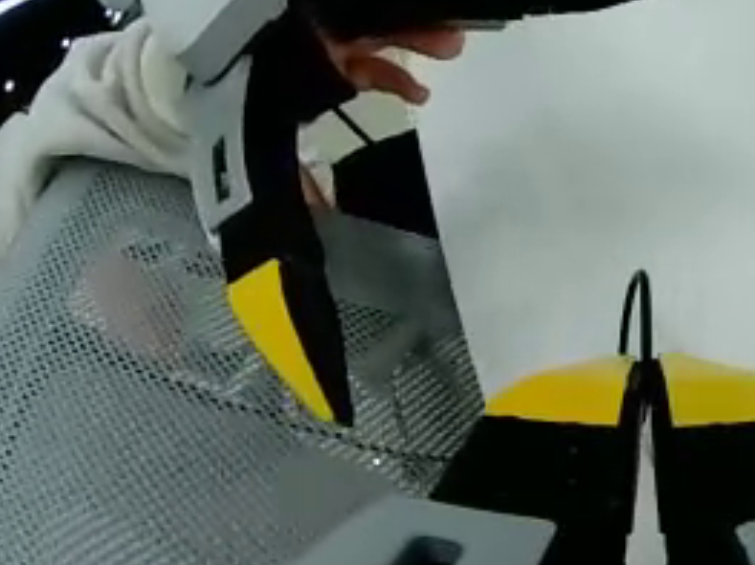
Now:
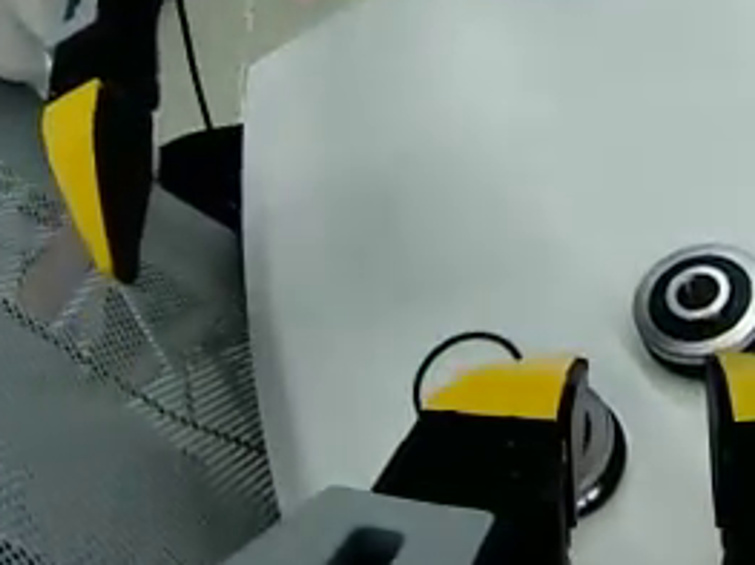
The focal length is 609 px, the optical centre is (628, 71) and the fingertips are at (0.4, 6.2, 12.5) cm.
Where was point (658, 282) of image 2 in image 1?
out of view
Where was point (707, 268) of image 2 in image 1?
out of view
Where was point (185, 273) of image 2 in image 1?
[380, 296]
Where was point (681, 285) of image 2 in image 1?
out of view
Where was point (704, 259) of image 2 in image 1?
out of view
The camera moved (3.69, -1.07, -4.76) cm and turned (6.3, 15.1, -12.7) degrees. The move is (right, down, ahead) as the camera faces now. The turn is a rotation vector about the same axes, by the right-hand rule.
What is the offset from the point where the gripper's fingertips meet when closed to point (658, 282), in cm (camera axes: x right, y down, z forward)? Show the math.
Same point in image 1: out of view, so can't triangulate
Estimated depth ≈ 17.7 cm
Right of the camera ≈ 0.9 cm
Down from the camera ≈ 6.4 cm
Offset = (right, down, depth) - fingertips = (0.9, 6.4, 17.7) - (0.4, 6.2, 12.5) = (0.5, 0.2, 5.2) cm
Would closing now pinch that exact spot? no
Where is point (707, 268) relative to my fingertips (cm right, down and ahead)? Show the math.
Same point in image 1: out of view, so can't triangulate
Estimated depth ≈ 17.5 cm
Right of the camera ≈ 2.4 cm
Down from the camera ≈ 5.9 cm
Offset = (right, down, depth) - fingertips = (2.4, 5.9, 17.5) - (0.4, 6.2, 12.5) = (2.0, -0.3, 5.0) cm
Would closing now pinch that exact spot? no
